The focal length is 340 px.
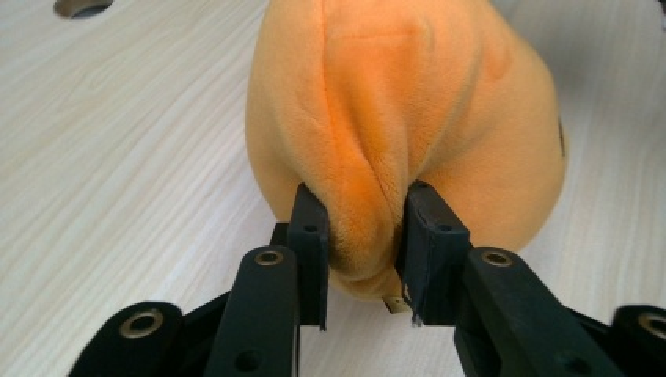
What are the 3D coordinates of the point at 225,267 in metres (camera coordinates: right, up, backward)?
(-0.057, -0.042, -0.181)

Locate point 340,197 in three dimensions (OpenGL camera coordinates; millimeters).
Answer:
(2, -2, -84)

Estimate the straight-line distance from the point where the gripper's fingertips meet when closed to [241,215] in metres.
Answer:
0.104

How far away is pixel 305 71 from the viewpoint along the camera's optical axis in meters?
0.077

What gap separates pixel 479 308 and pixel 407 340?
0.114 m

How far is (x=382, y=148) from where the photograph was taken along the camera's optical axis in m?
0.080

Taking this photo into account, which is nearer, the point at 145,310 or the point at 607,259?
the point at 145,310

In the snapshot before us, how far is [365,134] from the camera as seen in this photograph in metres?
0.080

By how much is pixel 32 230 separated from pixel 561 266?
294 mm

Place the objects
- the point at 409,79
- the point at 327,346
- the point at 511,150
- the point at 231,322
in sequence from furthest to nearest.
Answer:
the point at 327,346 → the point at 511,150 → the point at 409,79 → the point at 231,322

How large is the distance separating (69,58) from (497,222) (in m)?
0.318

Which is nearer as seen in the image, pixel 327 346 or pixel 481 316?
pixel 481 316

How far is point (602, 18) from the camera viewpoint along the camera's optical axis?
28.5 cm

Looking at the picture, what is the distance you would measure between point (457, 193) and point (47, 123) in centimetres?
26.8

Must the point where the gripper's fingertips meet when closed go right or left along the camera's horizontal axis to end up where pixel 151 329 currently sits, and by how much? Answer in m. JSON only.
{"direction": "left", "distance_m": 0.040}

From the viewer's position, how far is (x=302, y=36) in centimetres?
7.6

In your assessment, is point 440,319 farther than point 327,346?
No

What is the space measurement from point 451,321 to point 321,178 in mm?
45

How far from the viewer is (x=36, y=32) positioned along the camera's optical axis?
277mm

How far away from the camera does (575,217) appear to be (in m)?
0.195

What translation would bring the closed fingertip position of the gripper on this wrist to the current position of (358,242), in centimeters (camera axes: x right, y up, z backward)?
(-0.3, -0.6, 2.8)

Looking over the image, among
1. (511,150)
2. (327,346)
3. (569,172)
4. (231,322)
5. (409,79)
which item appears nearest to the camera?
(231,322)

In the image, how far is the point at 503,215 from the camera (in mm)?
113

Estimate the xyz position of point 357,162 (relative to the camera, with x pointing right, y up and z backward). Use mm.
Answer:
(6, 6, -81)

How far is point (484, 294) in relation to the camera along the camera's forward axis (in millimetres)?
61

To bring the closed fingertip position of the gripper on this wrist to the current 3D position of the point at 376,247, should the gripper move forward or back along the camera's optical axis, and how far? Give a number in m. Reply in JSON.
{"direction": "back", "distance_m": 0.026}

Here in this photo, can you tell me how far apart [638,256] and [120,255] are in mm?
282
